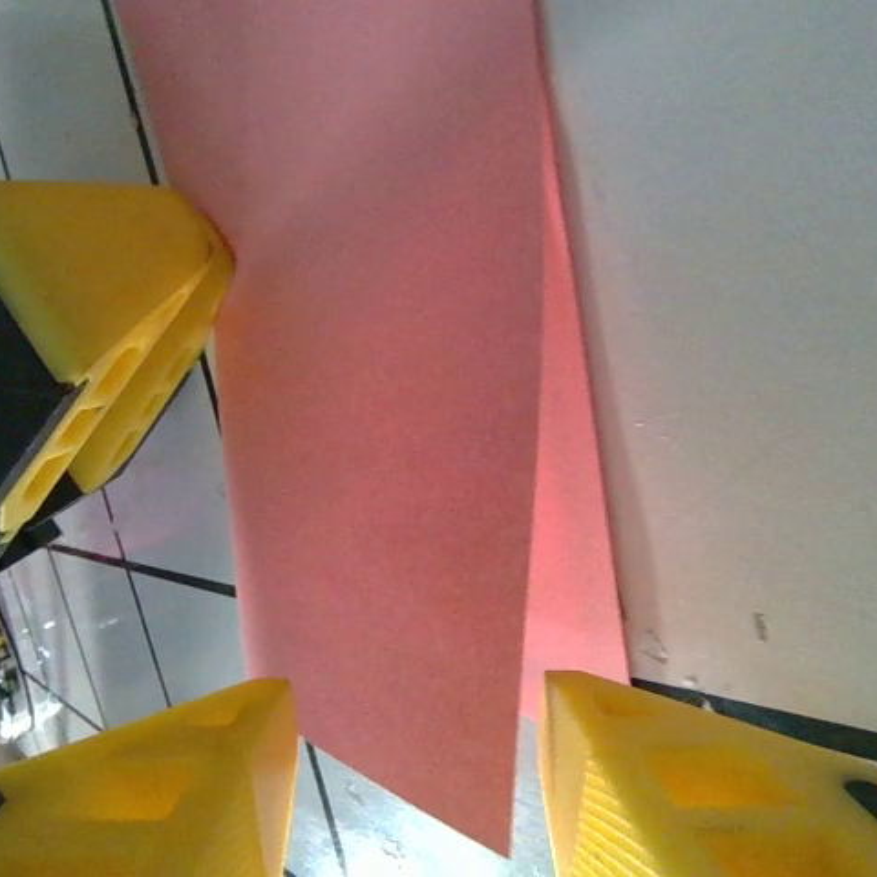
Q: How far is it from the fingertips to the pink sheet located at 359,137? Answer in millimeters. Roughly is fine. Answer in JSON.
A: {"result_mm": 88}
